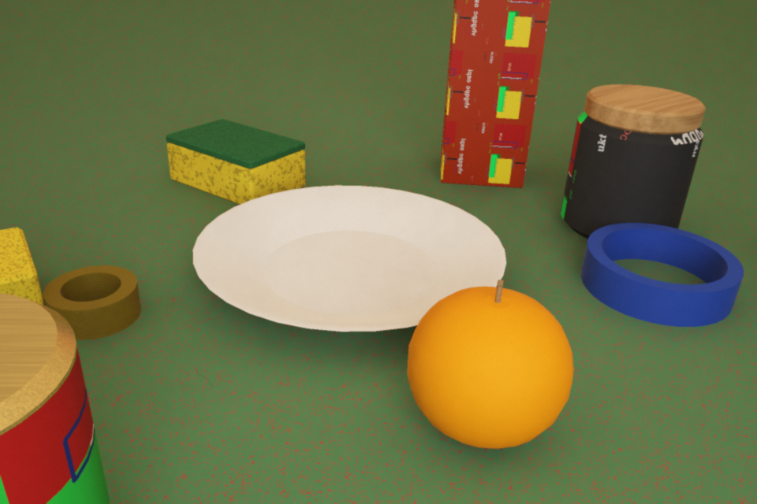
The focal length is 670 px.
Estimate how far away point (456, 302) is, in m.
0.290
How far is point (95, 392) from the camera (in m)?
0.326
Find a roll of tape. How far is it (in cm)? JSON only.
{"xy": [97, 312], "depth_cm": 35.8}
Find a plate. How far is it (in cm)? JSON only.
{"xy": [345, 257], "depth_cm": 45.0}
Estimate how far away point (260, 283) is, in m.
0.412
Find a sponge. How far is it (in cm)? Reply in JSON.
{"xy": [236, 161], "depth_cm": 51.0}
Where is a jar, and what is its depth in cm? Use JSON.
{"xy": [632, 157], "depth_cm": 45.1}
